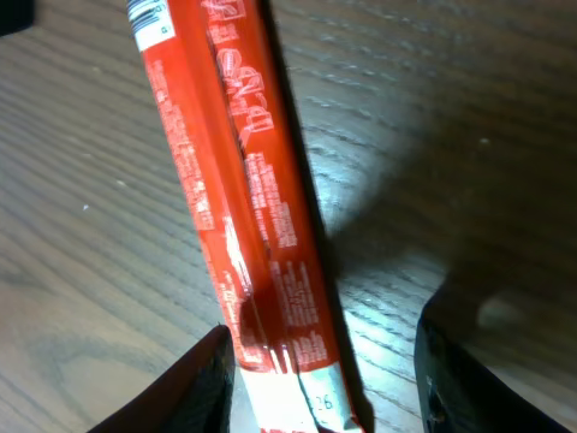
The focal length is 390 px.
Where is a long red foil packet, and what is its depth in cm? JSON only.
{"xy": [202, 37], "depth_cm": 8.0}
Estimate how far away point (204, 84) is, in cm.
8.2
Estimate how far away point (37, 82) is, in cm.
11.5
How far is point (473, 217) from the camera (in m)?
0.083
